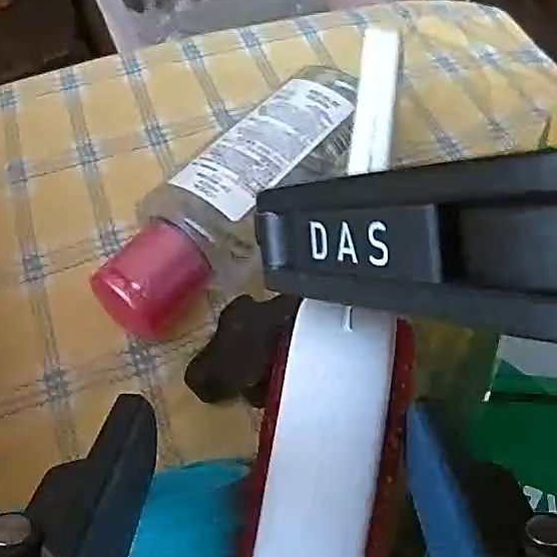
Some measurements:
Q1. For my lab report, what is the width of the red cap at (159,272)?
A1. Maybe 3.4 cm.

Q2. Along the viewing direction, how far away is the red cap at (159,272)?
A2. I'd estimate 18.0 cm.

